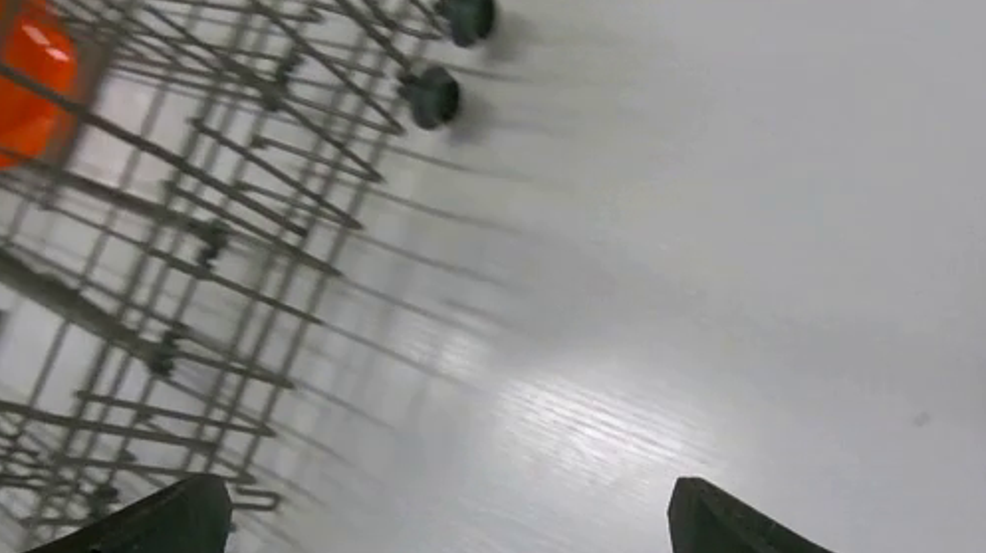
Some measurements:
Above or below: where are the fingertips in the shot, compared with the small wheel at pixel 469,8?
In the shot, the fingertips are below the small wheel at pixel 469,8.
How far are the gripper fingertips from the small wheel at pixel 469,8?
Close to 36.9 centimeters.
